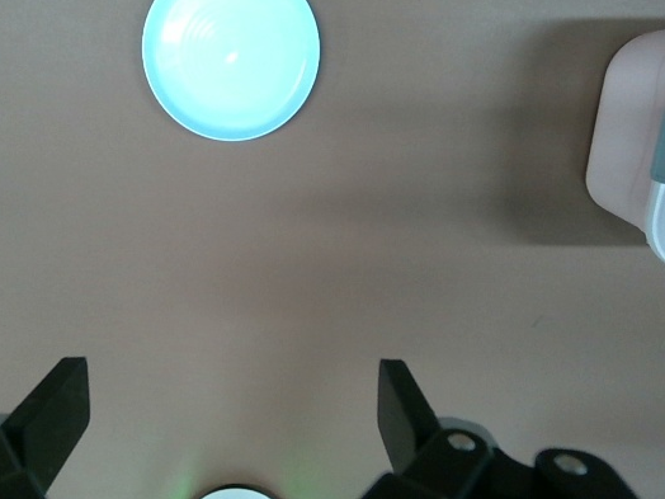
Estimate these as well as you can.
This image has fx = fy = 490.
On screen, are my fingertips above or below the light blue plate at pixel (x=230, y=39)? Below.
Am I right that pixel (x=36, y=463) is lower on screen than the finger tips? Yes.
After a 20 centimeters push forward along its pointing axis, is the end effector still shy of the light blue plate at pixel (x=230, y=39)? Yes.
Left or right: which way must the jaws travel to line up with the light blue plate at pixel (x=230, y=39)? left
